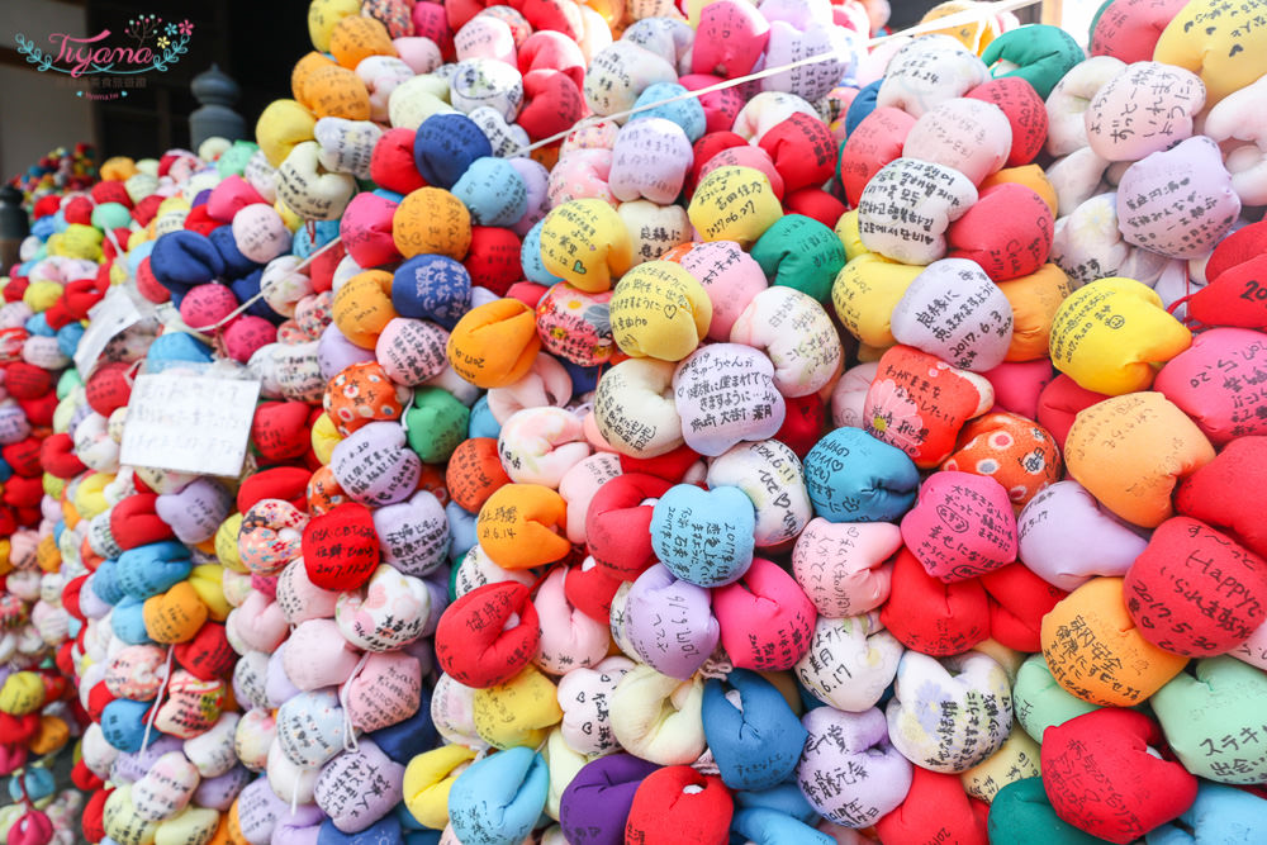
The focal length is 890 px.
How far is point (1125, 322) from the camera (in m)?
0.598
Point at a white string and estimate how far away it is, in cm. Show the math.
Pixel: (157, 702)
Edges: (142, 753), (174, 646)
Size in the image = √((174 − 142)² + (753 − 646)²) = 112 px
Real size ≈ 12.1 cm
Depth = focal length × real size ÷ size in the image = 890 × 12.1 ÷ 112 = 96.2 cm
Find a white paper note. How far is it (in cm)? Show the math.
Pixel: (189, 423)
Edges: (123, 428), (254, 417)
Size in the image = √((254 − 123)² + (428 − 417)²) = 131 px
Real size ≈ 14.5 cm
Depth = focal length × real size ÷ size in the image = 890 × 14.5 ÷ 131 = 98.5 cm
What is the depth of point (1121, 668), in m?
0.566
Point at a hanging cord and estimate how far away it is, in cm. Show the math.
Pixel: (261, 290)
Edges: (199, 333), (341, 238)
Size in the image = √((341 − 199)² + (333 − 238)²) = 171 px
Real size ≈ 20.0 cm
Depth = focal length × real size ÷ size in the image = 890 × 20.0 ÷ 171 = 104.1 cm
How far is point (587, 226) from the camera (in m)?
0.741
